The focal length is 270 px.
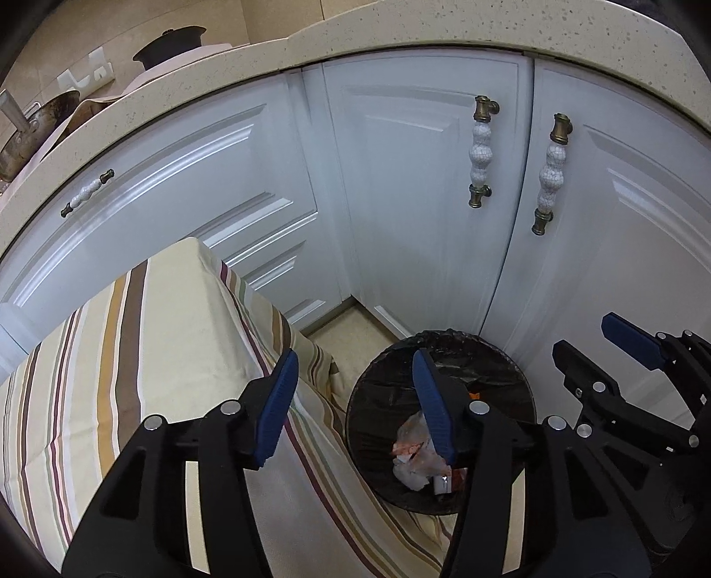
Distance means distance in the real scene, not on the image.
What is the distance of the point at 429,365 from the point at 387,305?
0.560m

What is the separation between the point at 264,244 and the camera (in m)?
0.548

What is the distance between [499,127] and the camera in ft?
0.661

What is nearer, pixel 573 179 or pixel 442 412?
pixel 442 412

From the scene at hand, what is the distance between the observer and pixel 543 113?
160mm

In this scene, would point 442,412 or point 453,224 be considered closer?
point 442,412

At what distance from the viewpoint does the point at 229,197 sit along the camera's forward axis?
0.442 metres

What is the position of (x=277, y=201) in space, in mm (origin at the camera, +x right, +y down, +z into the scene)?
(-158, -171, 514)

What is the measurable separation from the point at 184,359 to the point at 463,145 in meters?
0.325

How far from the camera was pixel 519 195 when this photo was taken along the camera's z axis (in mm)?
233

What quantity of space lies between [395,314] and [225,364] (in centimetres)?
51.7

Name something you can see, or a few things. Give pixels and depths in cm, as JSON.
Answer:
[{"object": "striped tablecloth", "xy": [147, 356], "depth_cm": 16.7}]

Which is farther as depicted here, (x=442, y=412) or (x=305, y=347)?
(x=305, y=347)

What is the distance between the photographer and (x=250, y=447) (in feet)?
0.207

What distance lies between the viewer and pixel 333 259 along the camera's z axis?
0.693 metres

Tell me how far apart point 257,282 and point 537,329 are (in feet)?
1.793

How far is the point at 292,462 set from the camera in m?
0.137

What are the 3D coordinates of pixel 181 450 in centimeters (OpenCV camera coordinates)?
(-5.6, 5.2, 6.2)
